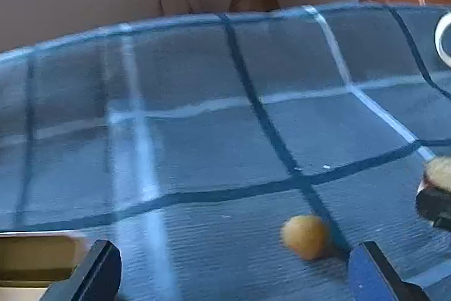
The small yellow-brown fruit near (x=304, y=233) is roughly 0.027 m across.
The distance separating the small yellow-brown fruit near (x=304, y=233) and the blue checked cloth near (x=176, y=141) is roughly 0.137 m.
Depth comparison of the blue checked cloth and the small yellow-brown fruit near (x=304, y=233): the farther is the blue checked cloth.
